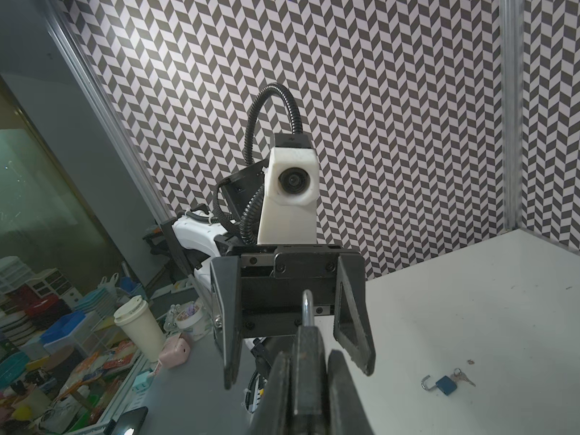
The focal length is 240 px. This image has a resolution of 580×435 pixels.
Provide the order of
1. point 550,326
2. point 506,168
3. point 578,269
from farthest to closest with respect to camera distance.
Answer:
point 506,168 → point 578,269 → point 550,326

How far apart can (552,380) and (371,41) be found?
0.742m

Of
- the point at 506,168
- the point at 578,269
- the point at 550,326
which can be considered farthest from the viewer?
the point at 506,168

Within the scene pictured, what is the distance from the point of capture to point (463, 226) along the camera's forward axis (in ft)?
2.508

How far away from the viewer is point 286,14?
23.30 inches

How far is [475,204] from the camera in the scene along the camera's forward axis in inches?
29.24

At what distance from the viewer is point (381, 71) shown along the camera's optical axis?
0.629 metres

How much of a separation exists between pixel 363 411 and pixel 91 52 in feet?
2.781

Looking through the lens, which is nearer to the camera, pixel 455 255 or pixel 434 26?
pixel 434 26

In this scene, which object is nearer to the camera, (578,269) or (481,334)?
(481,334)

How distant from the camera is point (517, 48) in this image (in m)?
0.588

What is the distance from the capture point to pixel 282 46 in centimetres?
61.2

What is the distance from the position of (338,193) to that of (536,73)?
0.536m

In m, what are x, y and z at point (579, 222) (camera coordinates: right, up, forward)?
(0.701, -0.008, 0.542)

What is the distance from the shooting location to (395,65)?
0.624 m

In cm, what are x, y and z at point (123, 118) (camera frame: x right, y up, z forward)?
(-42.9, 23.7, 66.4)

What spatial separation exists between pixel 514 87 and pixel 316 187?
0.781 meters

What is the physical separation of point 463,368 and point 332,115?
0.612 m

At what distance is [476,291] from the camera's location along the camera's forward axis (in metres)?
0.569

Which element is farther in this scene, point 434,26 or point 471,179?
point 471,179

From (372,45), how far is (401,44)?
0.073 meters

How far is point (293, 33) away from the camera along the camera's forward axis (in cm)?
60.4

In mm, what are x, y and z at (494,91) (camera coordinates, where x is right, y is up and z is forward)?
(561, 323, 644)
